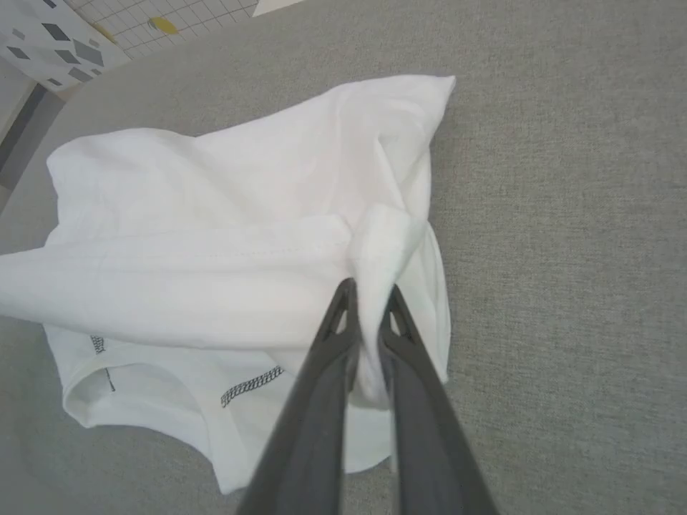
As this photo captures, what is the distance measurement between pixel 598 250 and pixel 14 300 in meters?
0.317

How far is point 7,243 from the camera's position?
17.17 inches

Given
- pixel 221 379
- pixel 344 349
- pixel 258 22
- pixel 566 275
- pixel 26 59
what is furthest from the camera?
pixel 26 59

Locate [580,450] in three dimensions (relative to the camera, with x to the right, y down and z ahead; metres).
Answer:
(0.095, 0.077, 0.136)

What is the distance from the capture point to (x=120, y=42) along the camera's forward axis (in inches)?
42.81

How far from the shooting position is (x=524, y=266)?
0.164 meters

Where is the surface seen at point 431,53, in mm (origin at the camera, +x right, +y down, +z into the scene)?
(61, -139, 236)

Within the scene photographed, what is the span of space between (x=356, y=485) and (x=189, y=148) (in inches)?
9.46

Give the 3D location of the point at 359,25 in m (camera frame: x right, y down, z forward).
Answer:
(0.014, -0.186, 0.280)

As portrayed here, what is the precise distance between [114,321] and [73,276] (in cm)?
4.3

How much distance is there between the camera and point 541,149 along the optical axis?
179 millimetres

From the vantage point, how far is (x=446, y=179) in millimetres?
195

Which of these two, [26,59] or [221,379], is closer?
[221,379]

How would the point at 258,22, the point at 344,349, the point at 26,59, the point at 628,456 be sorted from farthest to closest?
1. the point at 26,59
2. the point at 258,22
3. the point at 628,456
4. the point at 344,349

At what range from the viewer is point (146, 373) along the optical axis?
240 millimetres

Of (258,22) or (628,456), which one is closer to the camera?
(628,456)

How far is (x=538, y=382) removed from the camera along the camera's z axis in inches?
5.83

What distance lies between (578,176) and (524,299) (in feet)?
0.220

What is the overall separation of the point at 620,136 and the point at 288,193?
0.566 feet

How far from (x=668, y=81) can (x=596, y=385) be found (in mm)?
156

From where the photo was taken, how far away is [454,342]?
0.167 m

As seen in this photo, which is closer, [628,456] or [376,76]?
[628,456]

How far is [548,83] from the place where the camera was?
192 mm
